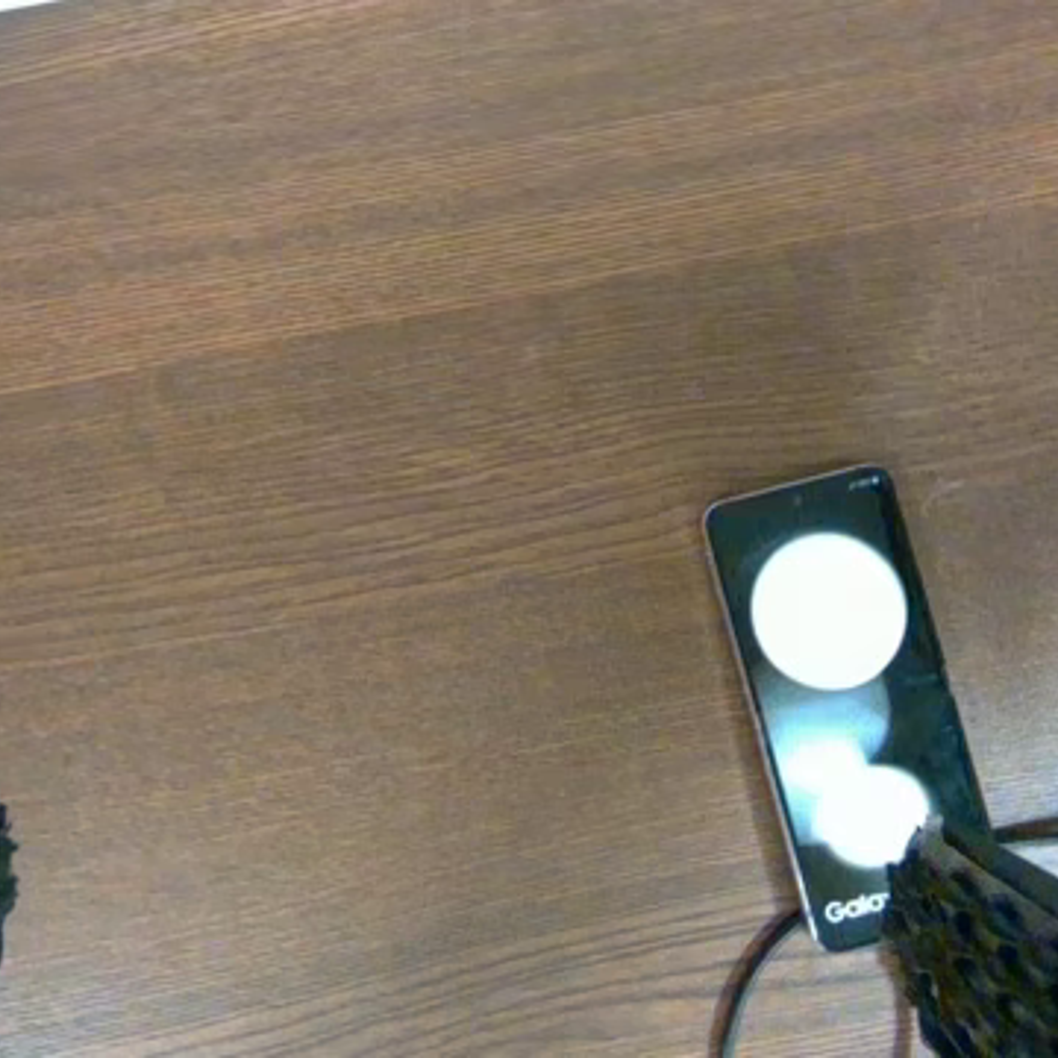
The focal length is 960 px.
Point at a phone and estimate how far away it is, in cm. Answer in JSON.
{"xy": [806, 539], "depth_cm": 34.6}
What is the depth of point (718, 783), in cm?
35.0
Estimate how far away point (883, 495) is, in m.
0.347
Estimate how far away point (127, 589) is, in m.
0.355
